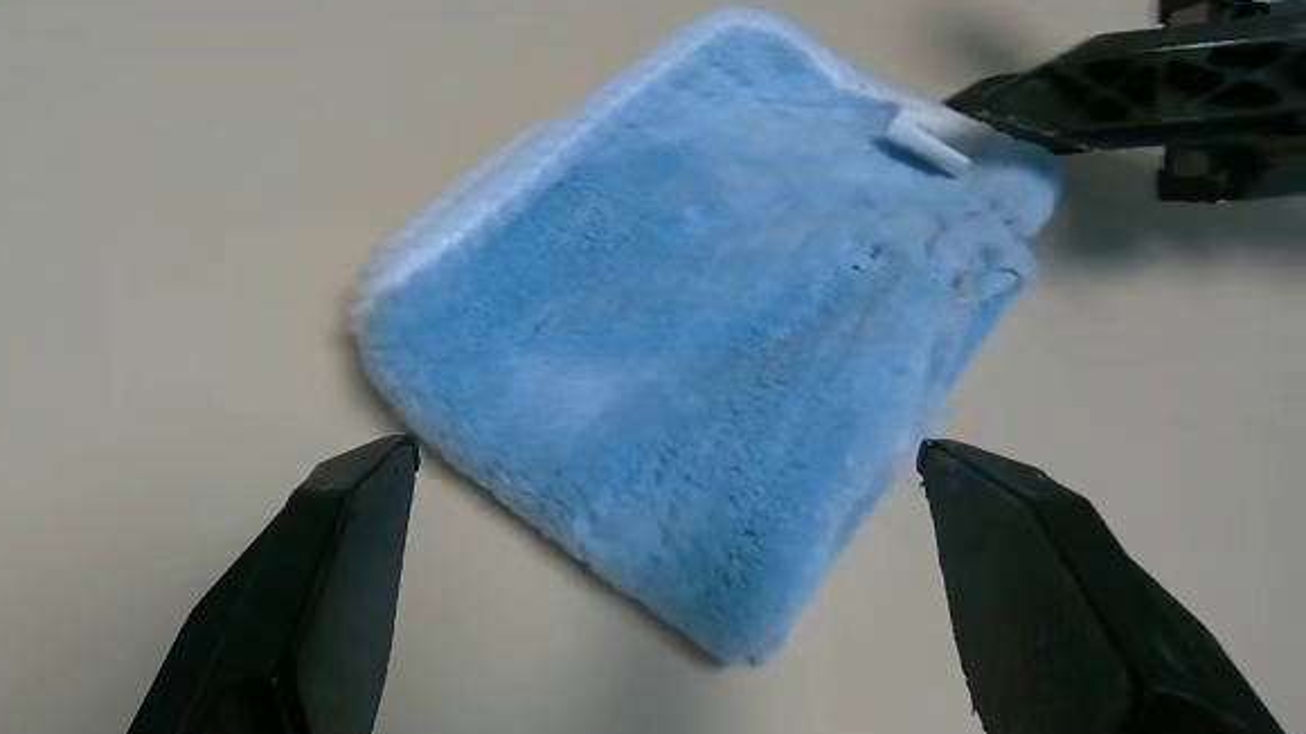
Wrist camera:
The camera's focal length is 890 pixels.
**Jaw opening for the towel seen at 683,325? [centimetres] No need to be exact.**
roughly 12 cm

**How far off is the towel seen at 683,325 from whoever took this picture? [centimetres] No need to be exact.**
roughly 21 cm

